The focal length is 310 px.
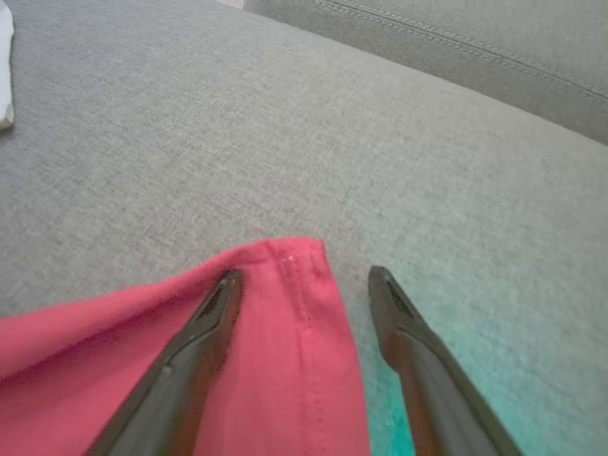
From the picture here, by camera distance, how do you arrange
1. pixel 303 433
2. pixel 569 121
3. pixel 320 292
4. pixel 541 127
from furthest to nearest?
pixel 569 121 → pixel 541 127 → pixel 320 292 → pixel 303 433

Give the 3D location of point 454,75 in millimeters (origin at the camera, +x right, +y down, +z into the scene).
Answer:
(140, -141, 300)

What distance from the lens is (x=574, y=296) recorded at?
107 mm

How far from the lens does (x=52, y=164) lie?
0.407ft

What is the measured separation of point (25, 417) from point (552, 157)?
23.2 centimetres

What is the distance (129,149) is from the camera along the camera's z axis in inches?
5.15

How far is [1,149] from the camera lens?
128mm

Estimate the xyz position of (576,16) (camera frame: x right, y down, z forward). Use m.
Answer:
(0.249, -0.194, 0.289)

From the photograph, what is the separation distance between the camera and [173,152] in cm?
13.1

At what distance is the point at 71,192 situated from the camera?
4.59 inches

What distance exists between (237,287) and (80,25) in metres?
0.207

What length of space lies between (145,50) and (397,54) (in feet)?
0.758

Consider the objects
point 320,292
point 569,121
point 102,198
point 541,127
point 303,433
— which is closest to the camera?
point 303,433

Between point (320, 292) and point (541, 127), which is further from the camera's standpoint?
point (541, 127)

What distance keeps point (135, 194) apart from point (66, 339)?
0.057 m

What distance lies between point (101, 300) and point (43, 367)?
0.071 ft

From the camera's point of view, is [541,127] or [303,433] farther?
[541,127]

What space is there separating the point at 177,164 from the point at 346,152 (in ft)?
0.233

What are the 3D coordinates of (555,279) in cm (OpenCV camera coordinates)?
(9.1, 1.9, 11.0)

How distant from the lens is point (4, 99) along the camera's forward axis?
144mm

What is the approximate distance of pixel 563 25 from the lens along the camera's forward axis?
285 millimetres

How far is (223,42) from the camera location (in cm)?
19.0
